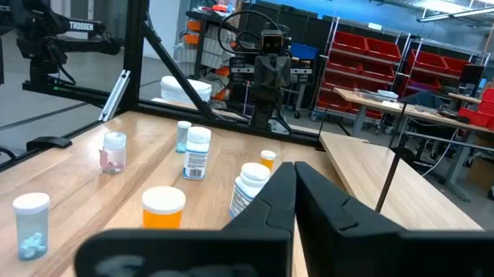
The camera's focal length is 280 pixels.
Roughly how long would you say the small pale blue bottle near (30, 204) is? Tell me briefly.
Approximately 0.065 meters.
